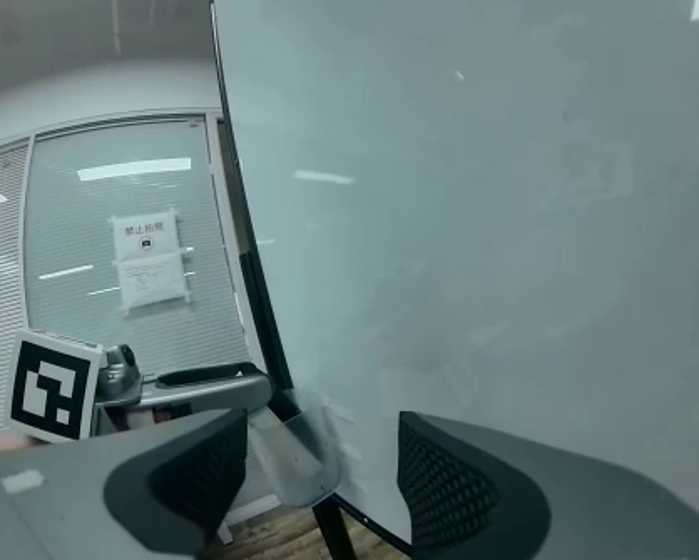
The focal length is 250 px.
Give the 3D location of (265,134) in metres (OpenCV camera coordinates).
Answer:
(-0.080, -0.145, 0.224)

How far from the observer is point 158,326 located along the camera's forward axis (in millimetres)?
959

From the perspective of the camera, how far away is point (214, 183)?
123.2 centimetres

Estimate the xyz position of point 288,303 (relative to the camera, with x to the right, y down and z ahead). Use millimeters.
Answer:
(-60, 23, 243)

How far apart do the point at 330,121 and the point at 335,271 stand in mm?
103

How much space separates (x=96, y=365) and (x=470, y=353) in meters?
0.210

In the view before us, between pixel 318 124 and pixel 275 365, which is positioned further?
pixel 275 365

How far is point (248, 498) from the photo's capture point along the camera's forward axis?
3.298 ft

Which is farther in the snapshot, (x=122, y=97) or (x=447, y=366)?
(x=122, y=97)

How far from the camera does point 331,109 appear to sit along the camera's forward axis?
0.493 feet

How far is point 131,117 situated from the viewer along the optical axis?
39.29 inches

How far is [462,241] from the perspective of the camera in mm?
106

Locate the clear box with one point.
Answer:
(298, 448)

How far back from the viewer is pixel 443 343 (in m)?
0.121

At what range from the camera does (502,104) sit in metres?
0.081

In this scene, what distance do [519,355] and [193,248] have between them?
134.3 centimetres

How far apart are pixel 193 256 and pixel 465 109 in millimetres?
1310

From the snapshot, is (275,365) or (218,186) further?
(218,186)
